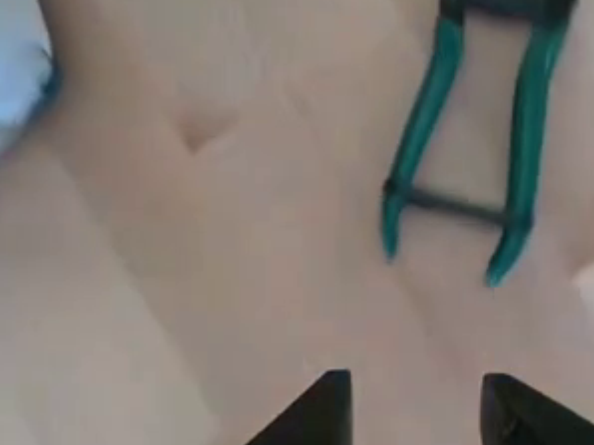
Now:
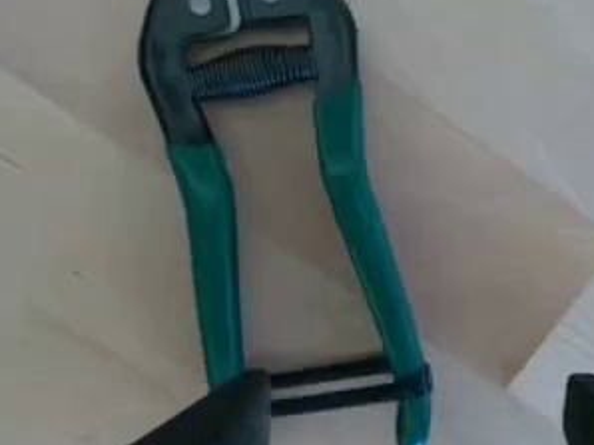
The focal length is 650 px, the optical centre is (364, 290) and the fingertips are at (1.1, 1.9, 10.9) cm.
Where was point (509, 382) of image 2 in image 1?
[574, 273]
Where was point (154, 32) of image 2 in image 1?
out of view
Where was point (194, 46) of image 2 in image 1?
out of view
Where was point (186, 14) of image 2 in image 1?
out of view
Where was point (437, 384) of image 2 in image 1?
[533, 238]
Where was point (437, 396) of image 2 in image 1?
[529, 246]
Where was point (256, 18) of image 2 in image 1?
out of view
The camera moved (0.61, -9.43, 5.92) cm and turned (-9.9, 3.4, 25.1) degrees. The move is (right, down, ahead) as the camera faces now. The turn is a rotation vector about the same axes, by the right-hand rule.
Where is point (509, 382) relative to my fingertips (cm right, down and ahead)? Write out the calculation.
Same point in image 1: (574, 273)
Lens distortion: small
Without the rotation = (574, 273) rotated by (9.9, -3.4, -25.1) degrees = (487, 82)
Parallax in y = 82 - 382 = -300 px
Pixels from centre = 82 - 290 = -208 px
Depth = (focal length · move down - pixels from centre · move ahead) / parallax = (650 · (-9.43) - (-208) · 5.92) / (-300) = (-6129.5 - (-1231.36)) / (-300) = -4898.14 / (-300) = 16.3 cm
Right of the camera = (x - centre x) · depth / focal length = (509 - 364) · 16.3 / 650 = 3.6 cm
Down from the camera = (y - centre y) · depth / focal length = (382 - 290) · 16.3 / 650 = 2.3 cm
From the fingertips = (right, down, depth) - fingertips = (3.6, 2.3, 16.3) - (1.1, 1.9, 10.9) = (2.5, 0.4, 5.4) cm
If I closed now, would that point be between the fingertips? no
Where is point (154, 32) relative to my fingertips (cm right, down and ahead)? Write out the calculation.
Same point in image 1: out of view, so can't triangulate
Depth ≈ 13.2 cm
Right of the camera = (x - centre x) · depth / focal length = (154 - 364) · 13.2 / 650 = -4.3 cm
Down from the camera = (y - centre y) · depth / focal length = (32 - 290) · 13.2 / 650 = -5.2 cm
From the fingertips = (right, down, depth) - fingertips = (-4.3, -5.2, 13.2) - (1.1, 1.9, 10.9) = (-5.4, -7.1, 2.3) cm
If I closed now, would that point be between the fingertips? no
